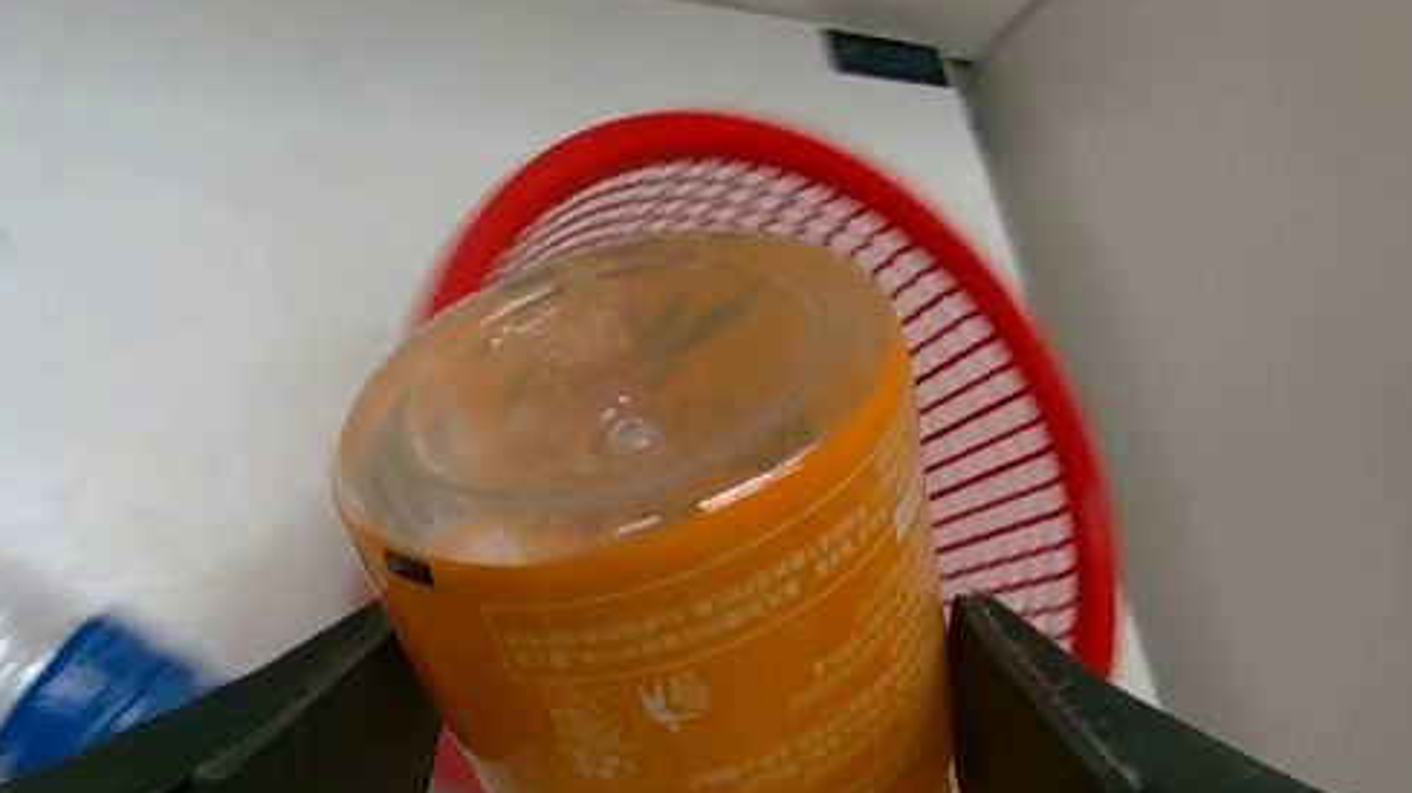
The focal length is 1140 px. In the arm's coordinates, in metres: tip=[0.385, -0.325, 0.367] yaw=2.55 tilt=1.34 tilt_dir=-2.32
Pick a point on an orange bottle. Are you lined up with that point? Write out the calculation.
Orange bottle: pixel (658, 623)
Going straight down, the gripper lands at: (695, 616)
Offset right in the picture ≈ -0.027 m
Offset up in the picture ≈ -0.016 m
Picture right, in the arm's axes = (cos(yaw), sin(yaw)) = (cos(2.55), sin(2.55)) = (-0.830, 0.558)
Picture up, in the arm's axes = (-sin(yaw), cos(yaw)) = (-0.558, -0.830)
Move = offset right * picture right + offset up * picture up = -0.027 * (-0.830, 0.558) + (-0.016) * (-0.558, -0.830) = (0.031, -0.002) m
Goal = tip + move = (0.385, -0.325) + (0.031, -0.002) = (0.416, -0.327) m
Length of the move = sqrt(0.031^2 + (-0.002)^2) = 0.031 m
Lined up (within 0.02 m)? 0.031 >= 0.02, so no
